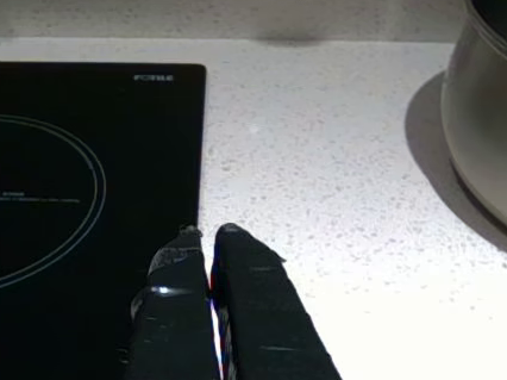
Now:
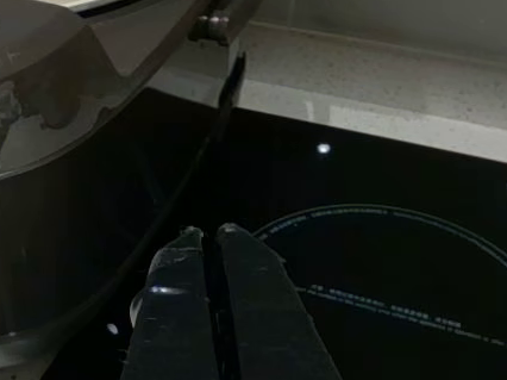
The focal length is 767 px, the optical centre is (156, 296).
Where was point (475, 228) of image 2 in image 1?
[45, 117]
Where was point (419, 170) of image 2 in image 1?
[2, 82]
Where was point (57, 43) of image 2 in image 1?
out of view
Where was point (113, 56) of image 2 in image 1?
out of view
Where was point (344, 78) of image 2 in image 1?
out of view
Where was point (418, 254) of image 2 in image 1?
out of view
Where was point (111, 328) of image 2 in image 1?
out of view
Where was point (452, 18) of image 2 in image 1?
out of view
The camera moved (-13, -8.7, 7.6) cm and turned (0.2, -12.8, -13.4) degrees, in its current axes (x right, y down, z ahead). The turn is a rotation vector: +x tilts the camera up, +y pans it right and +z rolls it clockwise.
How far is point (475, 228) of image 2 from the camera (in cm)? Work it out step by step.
In image 1: (45, 117)
Lens distortion: small
With the camera's turn undone = (45, 117) rotated by (-0.2, 12.8, 13.4) degrees = (260, 119)
Parallax in x = 260 - 475 = -215 px
Pixels from centre = 260 - 156 = 104 px
Depth = (focal length * move right - pixels from centre * move ahead) / parallax = (767 * (-13) - 104 * 7.6) / (-215) = (-9971 - 790.4) / (-215) = -10761.4 / (-215) = 50.1 cm
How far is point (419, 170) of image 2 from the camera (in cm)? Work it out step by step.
In image 1: (2, 82)
Lens distortion: small
With the camera's turn undone = (2, 82) rotated by (-0.2, 12.8, 13.4) degrees = (226, 78)
Parallax in x = 226 - 419 = -193 px
Pixels from centre = 226 - 156 = 70 px
Depth = (focal length * move right - pixels from centre * move ahead) / parallax = (767 * (-13) - 70 * 7.6) / (-193) = (-9971 - 532) / (-193) = -10503 / (-193) = 54.4 cm
